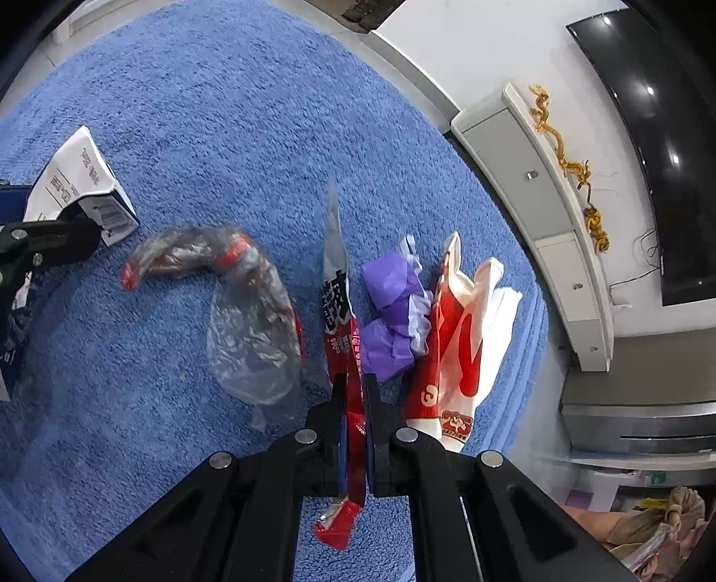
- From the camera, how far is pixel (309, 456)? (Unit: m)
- approximately 0.071 m
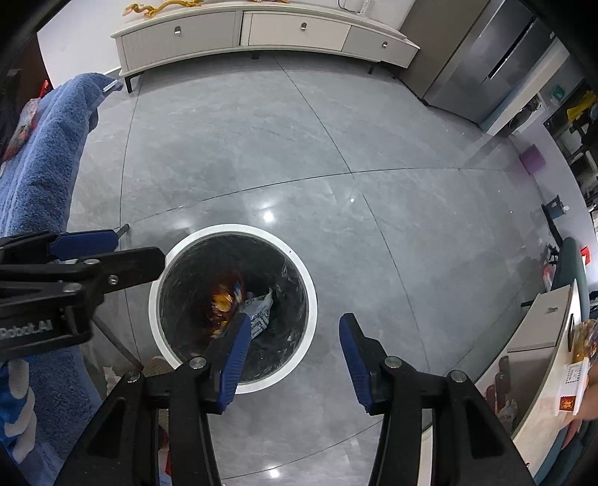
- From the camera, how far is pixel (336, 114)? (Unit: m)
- approximately 0.859 m
